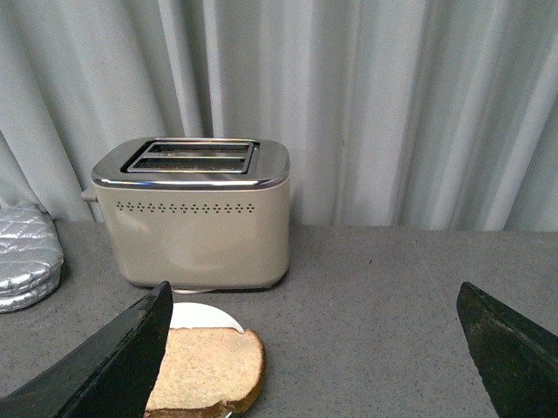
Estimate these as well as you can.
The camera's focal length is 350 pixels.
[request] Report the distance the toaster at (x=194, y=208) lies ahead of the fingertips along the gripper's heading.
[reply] 28.9 centimetres.
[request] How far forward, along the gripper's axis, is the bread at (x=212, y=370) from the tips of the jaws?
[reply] 15.8 centimetres.
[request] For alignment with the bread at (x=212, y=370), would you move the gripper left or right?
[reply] Left.
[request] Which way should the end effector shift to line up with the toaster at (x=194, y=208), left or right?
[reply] Left.
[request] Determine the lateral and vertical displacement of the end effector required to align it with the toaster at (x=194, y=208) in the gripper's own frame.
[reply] Left by 11.1 centimetres and down by 13.5 centimetres.
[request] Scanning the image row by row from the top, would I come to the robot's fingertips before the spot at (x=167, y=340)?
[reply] Yes.
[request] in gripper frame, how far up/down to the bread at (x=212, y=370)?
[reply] Down by 25.9 centimetres.
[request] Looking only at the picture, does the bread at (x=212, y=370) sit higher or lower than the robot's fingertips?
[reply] Lower.
